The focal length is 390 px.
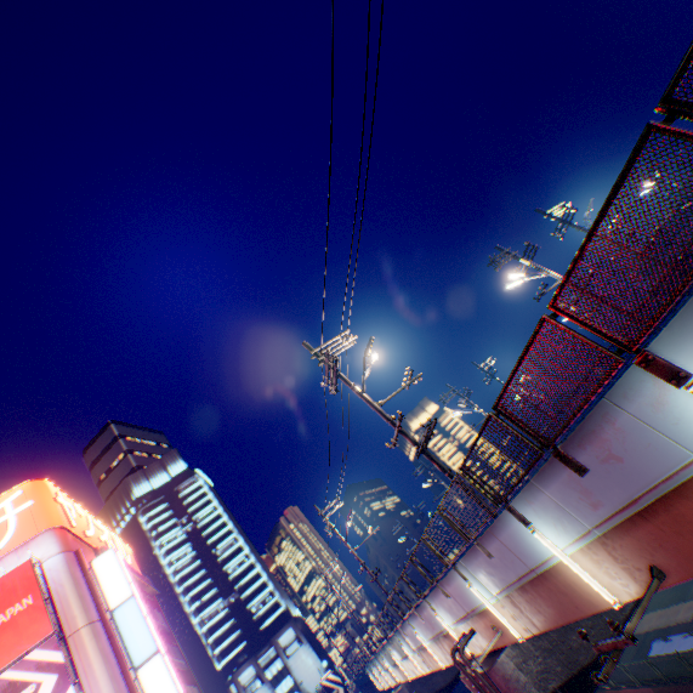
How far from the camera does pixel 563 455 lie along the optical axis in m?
6.79

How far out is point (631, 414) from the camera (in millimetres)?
5563

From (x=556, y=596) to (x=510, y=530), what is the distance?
71.8 inches

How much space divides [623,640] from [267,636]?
7267 cm

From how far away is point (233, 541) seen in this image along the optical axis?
7116 cm

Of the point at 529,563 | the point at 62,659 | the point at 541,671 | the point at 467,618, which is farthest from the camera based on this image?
the point at 62,659

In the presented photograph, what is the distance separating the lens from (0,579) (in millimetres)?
19615

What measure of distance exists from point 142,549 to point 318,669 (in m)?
37.3

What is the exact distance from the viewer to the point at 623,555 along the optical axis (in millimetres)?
6903

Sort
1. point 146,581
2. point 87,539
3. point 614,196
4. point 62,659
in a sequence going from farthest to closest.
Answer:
point 146,581
point 87,539
point 62,659
point 614,196

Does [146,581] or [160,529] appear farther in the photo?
[160,529]

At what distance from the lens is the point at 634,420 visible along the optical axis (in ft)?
18.3

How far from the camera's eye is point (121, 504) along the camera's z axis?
7508 centimetres

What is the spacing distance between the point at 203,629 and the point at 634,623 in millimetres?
75386

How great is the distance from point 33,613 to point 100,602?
2.97m

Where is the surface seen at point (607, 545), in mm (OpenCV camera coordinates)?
(4754, 3655, 7075)

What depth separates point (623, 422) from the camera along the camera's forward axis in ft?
18.8

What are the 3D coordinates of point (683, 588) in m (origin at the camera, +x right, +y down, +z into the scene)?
(23.90, 17.22, 27.50)

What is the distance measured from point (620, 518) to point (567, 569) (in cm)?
250

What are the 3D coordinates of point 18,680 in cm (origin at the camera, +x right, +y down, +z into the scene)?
(-1501, 1530, 1691)

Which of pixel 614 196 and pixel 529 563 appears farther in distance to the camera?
pixel 529 563

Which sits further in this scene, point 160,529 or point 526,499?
point 160,529

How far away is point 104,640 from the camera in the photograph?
19188 millimetres
